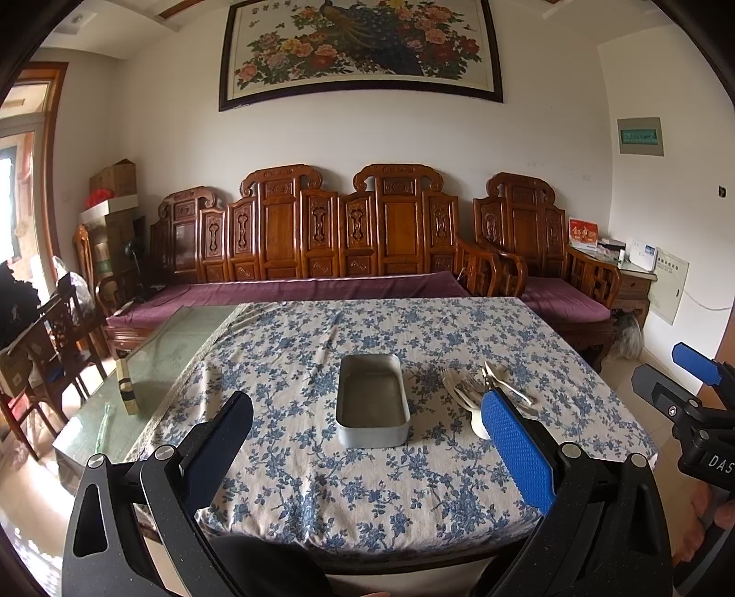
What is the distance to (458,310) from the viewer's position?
913 millimetres

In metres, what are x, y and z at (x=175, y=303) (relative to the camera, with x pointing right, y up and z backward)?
(-1.061, 0.049, -1.310)

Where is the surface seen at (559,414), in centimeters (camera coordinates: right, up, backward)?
(39.6, -21.1, -45.6)

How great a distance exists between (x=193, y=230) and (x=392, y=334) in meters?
1.587

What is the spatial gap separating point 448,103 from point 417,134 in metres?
0.308

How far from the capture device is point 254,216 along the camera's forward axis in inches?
61.44

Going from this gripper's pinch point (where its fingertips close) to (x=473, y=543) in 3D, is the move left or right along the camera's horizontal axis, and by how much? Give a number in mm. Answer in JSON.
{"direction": "right", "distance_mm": 154}

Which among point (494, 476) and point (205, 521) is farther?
point (494, 476)

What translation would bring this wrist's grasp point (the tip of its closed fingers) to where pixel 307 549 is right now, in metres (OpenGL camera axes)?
(-0.081, -0.288, -0.148)

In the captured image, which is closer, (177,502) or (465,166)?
(177,502)

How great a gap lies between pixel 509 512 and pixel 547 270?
171.1 cm

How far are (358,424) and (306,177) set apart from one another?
1.460 m

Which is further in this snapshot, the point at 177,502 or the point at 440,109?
the point at 440,109

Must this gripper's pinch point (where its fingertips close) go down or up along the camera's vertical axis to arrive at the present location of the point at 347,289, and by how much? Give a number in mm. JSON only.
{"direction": "up", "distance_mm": 151}

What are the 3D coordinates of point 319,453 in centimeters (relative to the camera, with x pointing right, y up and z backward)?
(-7.9, -23.6, -42.8)

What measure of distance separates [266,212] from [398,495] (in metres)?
1.624

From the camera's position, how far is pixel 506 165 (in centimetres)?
146.2

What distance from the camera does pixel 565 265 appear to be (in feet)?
5.030

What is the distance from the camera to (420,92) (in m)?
1.303

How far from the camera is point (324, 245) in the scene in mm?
1595

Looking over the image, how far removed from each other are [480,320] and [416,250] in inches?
33.13

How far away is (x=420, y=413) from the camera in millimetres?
511

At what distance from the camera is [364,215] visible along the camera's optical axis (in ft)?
5.118

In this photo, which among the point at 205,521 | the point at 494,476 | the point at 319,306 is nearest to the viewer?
the point at 205,521

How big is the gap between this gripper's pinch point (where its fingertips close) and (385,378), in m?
0.492

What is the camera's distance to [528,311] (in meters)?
0.899

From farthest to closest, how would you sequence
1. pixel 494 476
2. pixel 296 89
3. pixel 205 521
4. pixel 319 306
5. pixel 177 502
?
pixel 296 89 > pixel 319 306 > pixel 494 476 > pixel 205 521 > pixel 177 502
